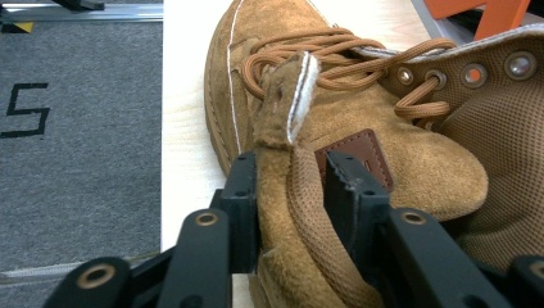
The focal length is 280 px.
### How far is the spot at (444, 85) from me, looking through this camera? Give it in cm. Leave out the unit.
11.6

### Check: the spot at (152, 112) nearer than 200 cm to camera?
yes

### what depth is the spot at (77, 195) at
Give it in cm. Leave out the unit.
76.3

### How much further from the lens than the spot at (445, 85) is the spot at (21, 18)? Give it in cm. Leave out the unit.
83.0

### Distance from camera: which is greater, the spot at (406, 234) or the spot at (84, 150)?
spot at (84, 150)

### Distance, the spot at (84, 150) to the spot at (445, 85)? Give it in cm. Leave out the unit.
93.5

